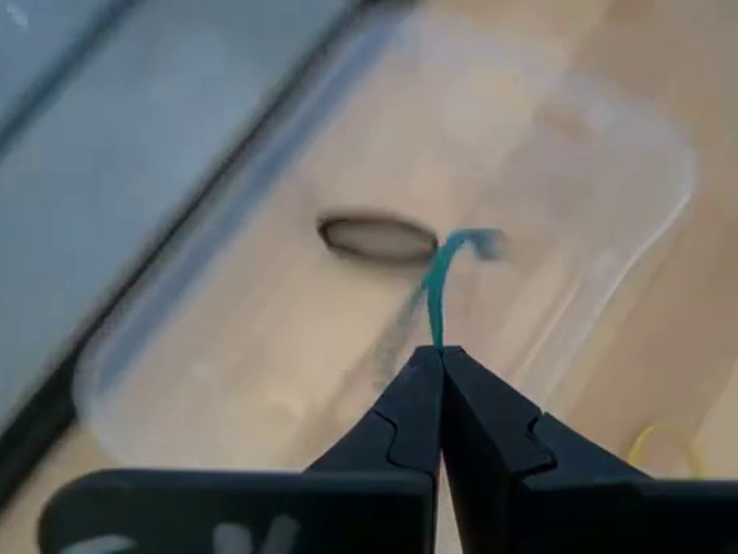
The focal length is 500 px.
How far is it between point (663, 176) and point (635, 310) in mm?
69

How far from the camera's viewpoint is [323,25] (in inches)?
10.95

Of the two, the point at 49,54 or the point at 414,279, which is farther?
the point at 49,54

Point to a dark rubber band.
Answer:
(375,237)

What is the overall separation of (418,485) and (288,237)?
0.222 metres

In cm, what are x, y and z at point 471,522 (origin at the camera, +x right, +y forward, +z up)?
(1.6, 7.6, -3.8)

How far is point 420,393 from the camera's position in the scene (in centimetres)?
8.0

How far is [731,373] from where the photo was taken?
20.8cm

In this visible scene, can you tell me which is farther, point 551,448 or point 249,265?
point 249,265

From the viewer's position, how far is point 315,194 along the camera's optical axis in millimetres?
254

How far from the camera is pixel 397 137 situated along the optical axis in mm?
257

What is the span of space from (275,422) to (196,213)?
11.4 cm

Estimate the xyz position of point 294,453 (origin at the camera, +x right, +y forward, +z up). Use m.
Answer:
(-0.033, 0.220, -0.078)

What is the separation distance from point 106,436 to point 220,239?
0.107m

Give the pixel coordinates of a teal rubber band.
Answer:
(435, 290)

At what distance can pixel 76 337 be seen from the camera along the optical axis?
0.806ft

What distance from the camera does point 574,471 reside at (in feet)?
0.186

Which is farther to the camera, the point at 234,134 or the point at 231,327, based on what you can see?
the point at 234,134

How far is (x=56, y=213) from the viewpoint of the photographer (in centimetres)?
26.8
